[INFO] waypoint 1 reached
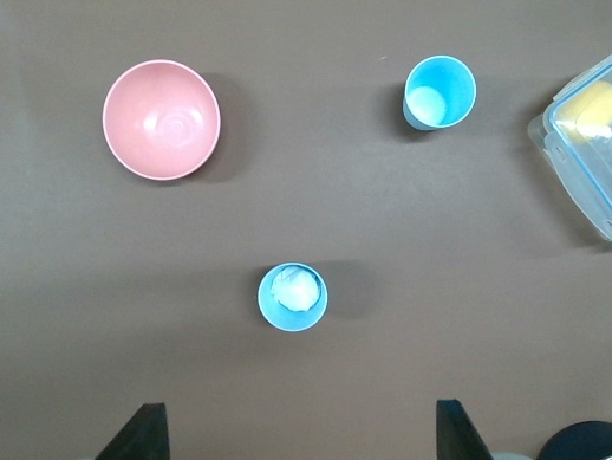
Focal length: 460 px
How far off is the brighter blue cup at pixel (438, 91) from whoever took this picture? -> 22.0 in.
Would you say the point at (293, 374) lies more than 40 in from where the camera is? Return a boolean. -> False
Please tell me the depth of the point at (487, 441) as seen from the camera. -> 22.9 in.
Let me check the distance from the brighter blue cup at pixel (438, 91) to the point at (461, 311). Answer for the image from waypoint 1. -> 11.0 in.
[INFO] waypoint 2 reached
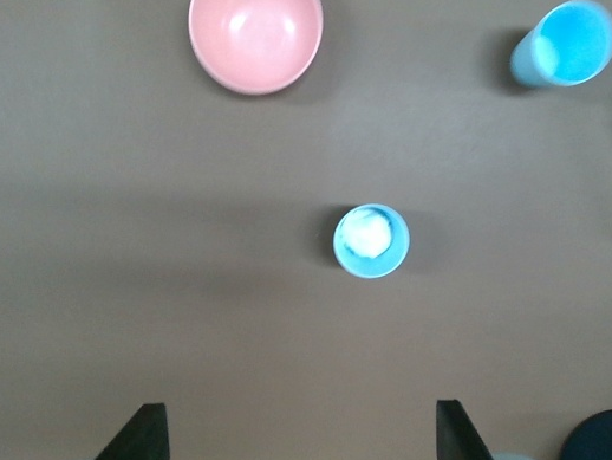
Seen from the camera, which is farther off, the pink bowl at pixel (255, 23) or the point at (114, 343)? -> The point at (114, 343).
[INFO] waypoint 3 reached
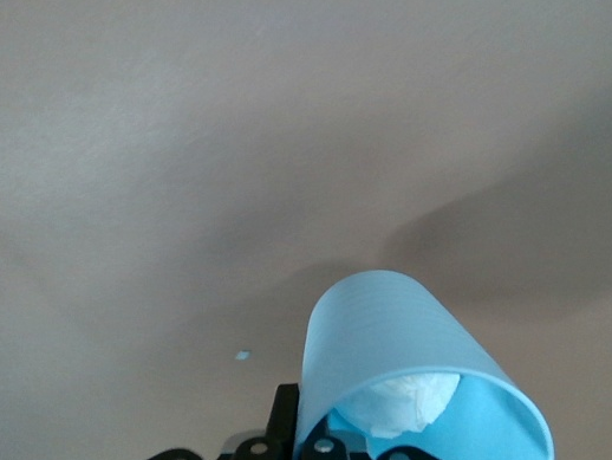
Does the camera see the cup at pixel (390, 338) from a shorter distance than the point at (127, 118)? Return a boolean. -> True
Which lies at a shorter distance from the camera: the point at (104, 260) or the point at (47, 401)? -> The point at (104, 260).
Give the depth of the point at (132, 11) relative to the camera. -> 8.2 in.
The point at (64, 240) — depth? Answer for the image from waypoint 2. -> 22.4 in.
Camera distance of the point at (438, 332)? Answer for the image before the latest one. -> 22.3 in.
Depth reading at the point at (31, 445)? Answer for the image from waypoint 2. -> 24.3 in.
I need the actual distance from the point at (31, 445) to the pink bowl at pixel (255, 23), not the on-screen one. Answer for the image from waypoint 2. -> 24.0 in.
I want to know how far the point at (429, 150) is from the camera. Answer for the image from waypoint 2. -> 20.9 in.
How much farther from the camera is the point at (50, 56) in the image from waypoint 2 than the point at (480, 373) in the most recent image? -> 16.5 in.
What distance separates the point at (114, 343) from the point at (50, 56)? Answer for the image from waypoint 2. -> 13.7 in.
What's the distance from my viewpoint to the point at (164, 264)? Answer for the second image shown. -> 22.4 in.
